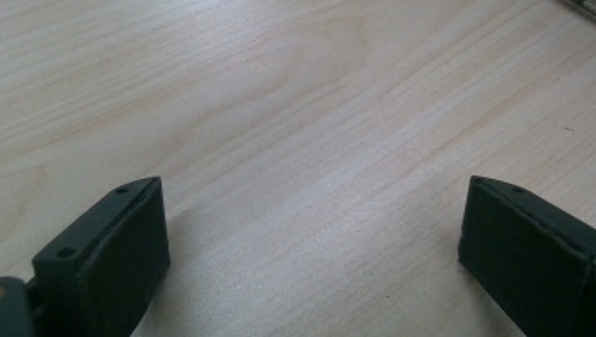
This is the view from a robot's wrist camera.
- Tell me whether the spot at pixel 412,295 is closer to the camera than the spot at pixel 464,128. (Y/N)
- Y
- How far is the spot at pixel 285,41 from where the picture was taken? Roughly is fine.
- 0.14 meters
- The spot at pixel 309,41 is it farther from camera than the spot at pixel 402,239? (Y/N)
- Y
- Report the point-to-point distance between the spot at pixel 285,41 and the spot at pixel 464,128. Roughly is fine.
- 0.07 meters
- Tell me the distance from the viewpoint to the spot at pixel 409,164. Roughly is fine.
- 0.12 meters
